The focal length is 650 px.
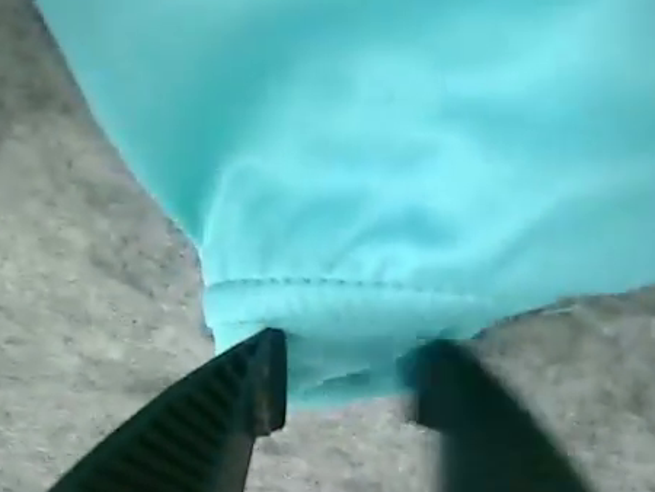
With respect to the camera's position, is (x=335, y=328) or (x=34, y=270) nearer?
(x=335, y=328)

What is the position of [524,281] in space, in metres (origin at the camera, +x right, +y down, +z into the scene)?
(0.037, 0.007, 0.122)

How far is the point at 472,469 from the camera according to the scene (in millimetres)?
90

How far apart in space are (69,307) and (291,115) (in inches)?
3.11

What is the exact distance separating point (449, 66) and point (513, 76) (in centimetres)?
1.1

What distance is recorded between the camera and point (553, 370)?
14.9cm

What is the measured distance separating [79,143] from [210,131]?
3.0cm

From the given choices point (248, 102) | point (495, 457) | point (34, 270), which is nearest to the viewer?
point (495, 457)

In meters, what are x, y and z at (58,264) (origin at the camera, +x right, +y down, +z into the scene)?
(-0.061, 0.004, 0.151)

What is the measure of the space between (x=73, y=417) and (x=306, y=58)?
0.410 ft

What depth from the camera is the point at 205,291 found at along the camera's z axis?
0.138m

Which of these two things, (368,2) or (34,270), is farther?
(34,270)

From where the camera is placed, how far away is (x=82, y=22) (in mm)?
114

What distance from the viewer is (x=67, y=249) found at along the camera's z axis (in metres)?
0.148

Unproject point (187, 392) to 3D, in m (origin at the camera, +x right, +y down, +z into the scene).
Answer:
(-0.023, 0.024, 0.109)

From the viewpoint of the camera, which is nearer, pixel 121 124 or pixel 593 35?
pixel 593 35

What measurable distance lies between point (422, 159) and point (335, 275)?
0.093ft

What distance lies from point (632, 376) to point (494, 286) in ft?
0.163

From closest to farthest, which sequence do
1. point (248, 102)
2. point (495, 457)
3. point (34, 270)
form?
1. point (495, 457)
2. point (248, 102)
3. point (34, 270)

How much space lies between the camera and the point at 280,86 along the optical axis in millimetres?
114

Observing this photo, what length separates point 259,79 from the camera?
114 mm

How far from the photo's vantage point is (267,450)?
0.589ft

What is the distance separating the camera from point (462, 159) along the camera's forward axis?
11.5cm
